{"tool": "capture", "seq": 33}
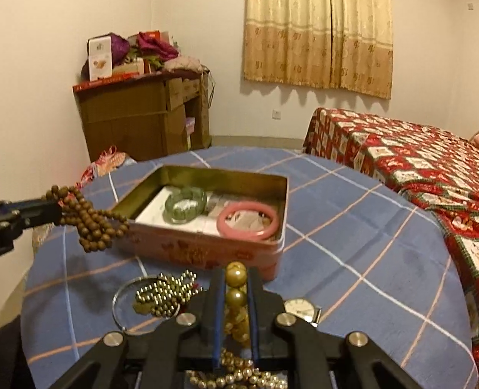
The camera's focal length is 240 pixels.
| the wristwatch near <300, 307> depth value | 7.2 inches. |
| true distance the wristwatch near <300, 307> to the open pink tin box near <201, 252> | 4.2 inches. |
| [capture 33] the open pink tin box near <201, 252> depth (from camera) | 8.7 inches. |
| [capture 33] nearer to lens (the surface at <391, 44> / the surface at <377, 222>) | The surface at <377, 222>. |
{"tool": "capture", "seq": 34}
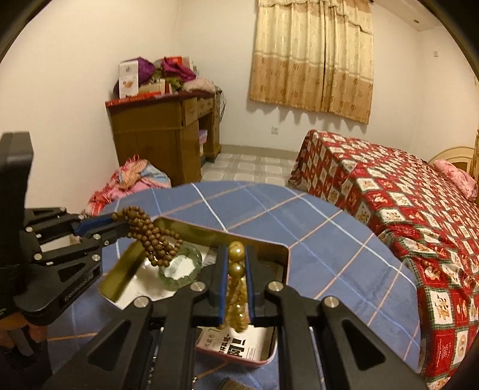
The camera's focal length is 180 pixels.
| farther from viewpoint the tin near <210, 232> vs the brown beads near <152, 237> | The tin. |
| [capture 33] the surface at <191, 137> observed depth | 81.3 inches. |
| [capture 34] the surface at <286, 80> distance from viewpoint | 63.8 inches. |
